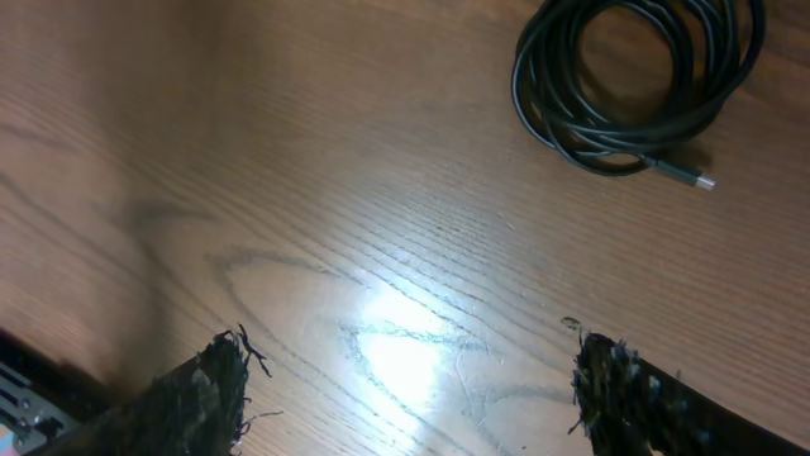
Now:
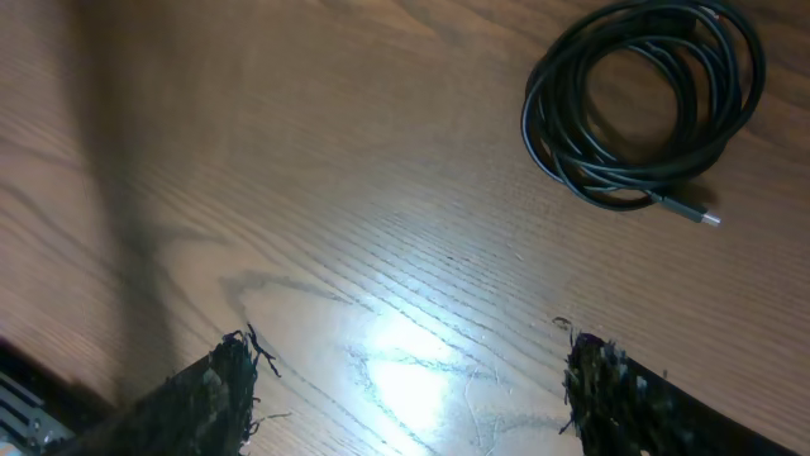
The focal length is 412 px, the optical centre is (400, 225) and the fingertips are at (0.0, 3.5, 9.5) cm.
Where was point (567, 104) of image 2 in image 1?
[559, 65]
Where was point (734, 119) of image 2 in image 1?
[731, 78]
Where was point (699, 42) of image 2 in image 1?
out of view
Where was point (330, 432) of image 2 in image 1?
[323, 406]
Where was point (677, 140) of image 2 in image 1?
[672, 100]
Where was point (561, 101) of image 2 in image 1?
[552, 63]
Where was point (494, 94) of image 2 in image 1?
[483, 56]
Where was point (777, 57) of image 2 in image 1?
[777, 12]
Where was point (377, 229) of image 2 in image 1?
[365, 201]
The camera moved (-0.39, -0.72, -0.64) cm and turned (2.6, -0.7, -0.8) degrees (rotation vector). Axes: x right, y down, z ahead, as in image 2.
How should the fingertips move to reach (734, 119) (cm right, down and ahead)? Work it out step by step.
Match in image 1: (731, 78)
Lens distortion: small, but the shift is too small to rely on once the turn is undone
Depth by eye ≈ 20.3 cm
Right of the camera ≈ 16.7 cm
Down from the camera ≈ -5.3 cm
Offset = (right, down, depth) - fingertips = (16.7, -5.3, 20.3) - (0.0, 3.5, 9.5) = (16.7, -8.8, 10.8) cm
Between the fingers? no
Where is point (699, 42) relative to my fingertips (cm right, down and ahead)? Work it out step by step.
Match in image 1: out of view, so can't triangulate
Depth by eye ≈ 20.8 cm
Right of the camera ≈ 15.3 cm
Down from the camera ≈ -9.4 cm
Offset = (right, down, depth) - fingertips = (15.3, -9.4, 20.8) - (0.0, 3.5, 9.5) = (15.3, -12.9, 11.3) cm
Between the fingers? no
